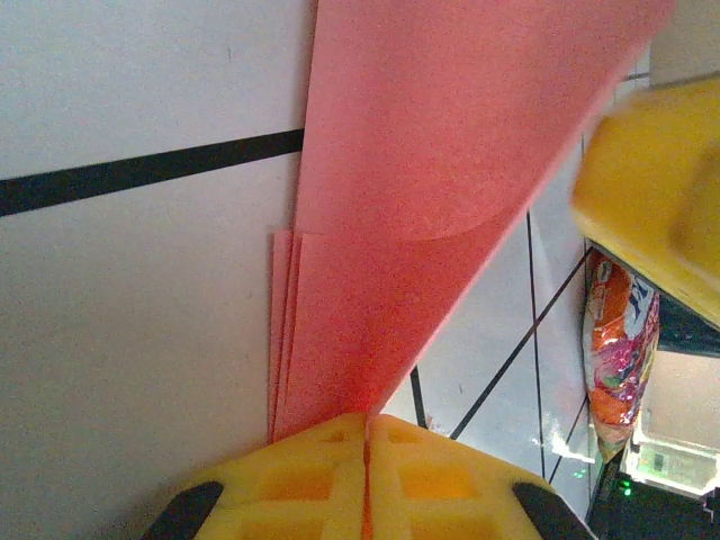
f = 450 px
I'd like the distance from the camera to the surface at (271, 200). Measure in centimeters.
8.2 centimeters
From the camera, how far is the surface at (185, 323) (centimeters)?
7.0 centimeters
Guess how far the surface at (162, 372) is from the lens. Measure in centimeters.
6.7 centimeters
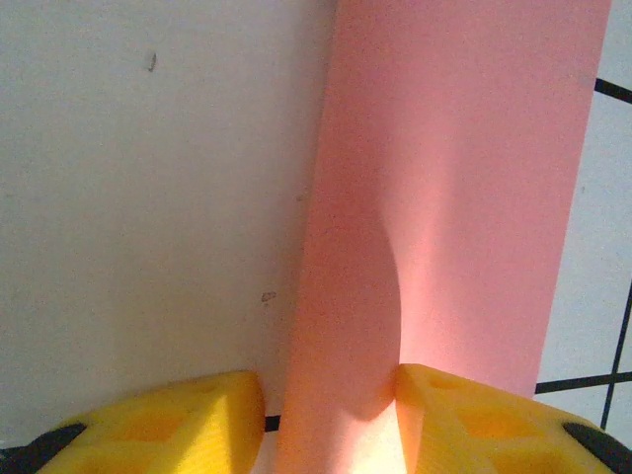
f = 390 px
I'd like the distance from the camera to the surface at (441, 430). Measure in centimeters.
6.3 centimeters
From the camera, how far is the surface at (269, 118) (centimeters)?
7.5 centimeters
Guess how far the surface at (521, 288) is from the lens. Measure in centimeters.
10.8 centimeters
